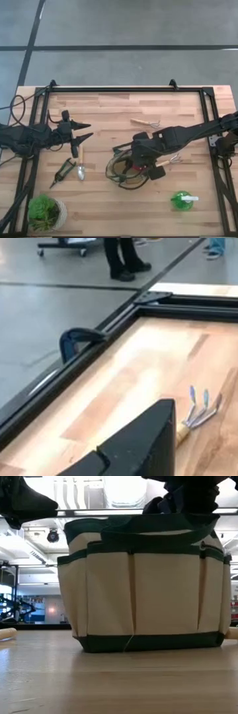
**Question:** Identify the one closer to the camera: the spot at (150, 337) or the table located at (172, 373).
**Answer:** table located at (172, 373)

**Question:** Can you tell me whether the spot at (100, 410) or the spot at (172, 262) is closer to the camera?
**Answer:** spot at (100, 410)

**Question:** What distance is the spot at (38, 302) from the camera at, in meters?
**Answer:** 3.43

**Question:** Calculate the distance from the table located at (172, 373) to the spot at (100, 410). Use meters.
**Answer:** 0.12

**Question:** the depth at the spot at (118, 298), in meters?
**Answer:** 3.28

